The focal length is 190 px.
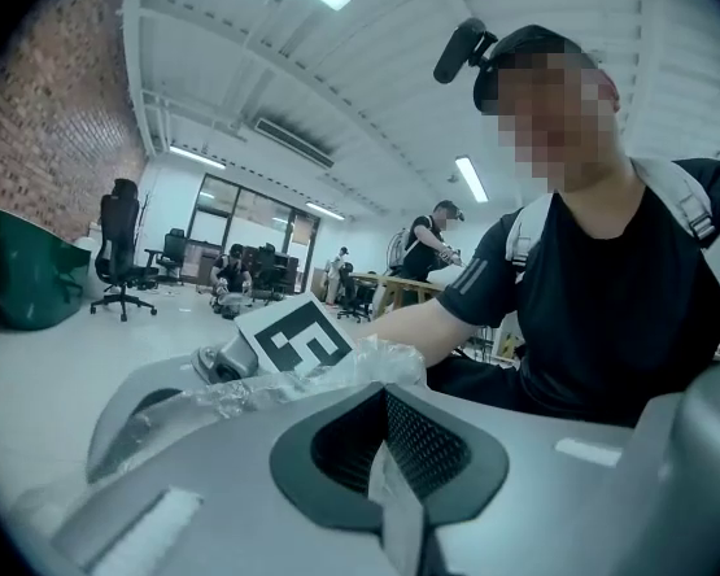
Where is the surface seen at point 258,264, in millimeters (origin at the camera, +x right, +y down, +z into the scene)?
(-2064, -488, 3809)

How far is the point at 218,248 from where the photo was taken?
4.052 meters

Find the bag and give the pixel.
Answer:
[302,387]

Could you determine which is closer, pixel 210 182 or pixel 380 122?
pixel 380 122

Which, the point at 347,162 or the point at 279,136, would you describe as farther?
the point at 347,162

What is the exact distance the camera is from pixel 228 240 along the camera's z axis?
419.6 centimetres

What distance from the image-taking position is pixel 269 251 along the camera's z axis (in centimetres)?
382.1

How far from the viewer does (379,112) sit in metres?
1.897

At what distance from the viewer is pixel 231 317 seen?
7.068ft

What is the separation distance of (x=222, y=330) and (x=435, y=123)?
3275 millimetres

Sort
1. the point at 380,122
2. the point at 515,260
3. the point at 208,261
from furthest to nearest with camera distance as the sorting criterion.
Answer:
the point at 208,261
the point at 380,122
the point at 515,260

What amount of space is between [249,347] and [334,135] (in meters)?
3.240

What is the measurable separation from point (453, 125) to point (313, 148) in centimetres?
203.9

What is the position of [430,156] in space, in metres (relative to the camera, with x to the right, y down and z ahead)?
(0.997, -1.966, 2.477)

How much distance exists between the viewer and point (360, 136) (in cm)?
237.0

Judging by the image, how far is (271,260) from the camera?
3.923 meters

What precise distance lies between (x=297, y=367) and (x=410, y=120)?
9.283 feet

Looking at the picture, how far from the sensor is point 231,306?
2.200 meters
